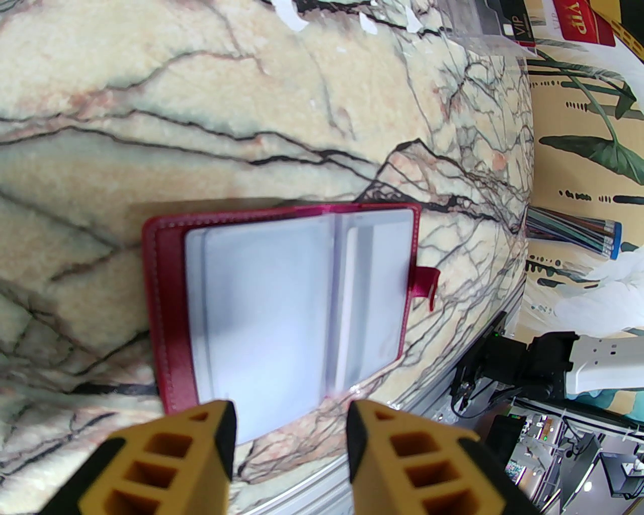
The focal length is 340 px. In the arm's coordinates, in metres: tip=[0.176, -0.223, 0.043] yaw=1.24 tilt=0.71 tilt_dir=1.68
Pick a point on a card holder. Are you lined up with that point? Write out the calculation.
Card holder: at (171, 311)
Going straight down, the gripper lands at: (221, 361)
Offset right in the picture ≈ -0.015 m
Offset up in the picture ≈ 0.023 m
Picture right, in the arm's axes = (cos(yaw), sin(yaw)) = (cos(1.24), sin(1.24)) = (0.325, 0.946)
Picture up, in the arm's axes = (-sin(yaw), cos(yaw)) = (-0.946, 0.325)
Move = offset right · picture right + offset up · picture up = -0.015 · (0.325, 0.946) + 0.023 · (-0.946, 0.325) = (-0.027, -0.007) m
Target = tip + move = (0.176, -0.223) + (-0.027, -0.007) = (0.149, -0.230) m
Distance to move = √((-0.027)² + (-0.007)²) = 0.028 m
Lined up (within 0.02 m)? 0.028 ≥ 0.02, so no
